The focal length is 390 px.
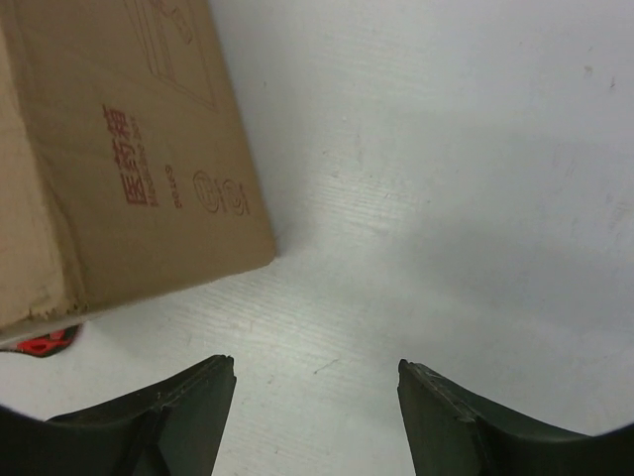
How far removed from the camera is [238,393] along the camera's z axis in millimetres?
287

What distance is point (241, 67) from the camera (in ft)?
0.918

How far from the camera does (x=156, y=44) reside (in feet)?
0.600

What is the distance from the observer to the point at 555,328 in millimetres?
238

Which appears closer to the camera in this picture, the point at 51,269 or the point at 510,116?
the point at 51,269

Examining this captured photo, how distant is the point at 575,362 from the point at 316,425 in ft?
0.566

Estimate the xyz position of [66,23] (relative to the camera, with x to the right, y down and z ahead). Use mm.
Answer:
(-80, -69, 124)

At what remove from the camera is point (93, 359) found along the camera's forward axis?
31.6 centimetres

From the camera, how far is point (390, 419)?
0.263m

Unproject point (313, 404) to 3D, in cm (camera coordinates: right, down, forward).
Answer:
(-0.1, 11.8, 27.5)

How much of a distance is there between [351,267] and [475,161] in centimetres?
10.5

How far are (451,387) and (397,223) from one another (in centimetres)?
16.7

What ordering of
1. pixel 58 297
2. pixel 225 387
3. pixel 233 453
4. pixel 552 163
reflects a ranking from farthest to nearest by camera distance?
pixel 233 453, pixel 552 163, pixel 225 387, pixel 58 297

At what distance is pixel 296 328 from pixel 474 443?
209mm

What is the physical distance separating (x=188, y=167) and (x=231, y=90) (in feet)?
0.390

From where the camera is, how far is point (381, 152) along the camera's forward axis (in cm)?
25.9

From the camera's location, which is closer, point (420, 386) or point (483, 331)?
point (420, 386)

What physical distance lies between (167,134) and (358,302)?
0.527ft

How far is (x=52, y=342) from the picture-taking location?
1.025 ft

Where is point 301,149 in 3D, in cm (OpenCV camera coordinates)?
(-0.9, -6.1, 27.1)

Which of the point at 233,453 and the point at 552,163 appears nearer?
the point at 552,163

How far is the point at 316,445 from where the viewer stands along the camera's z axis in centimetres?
27.5

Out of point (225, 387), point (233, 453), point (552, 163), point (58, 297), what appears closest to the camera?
point (58, 297)
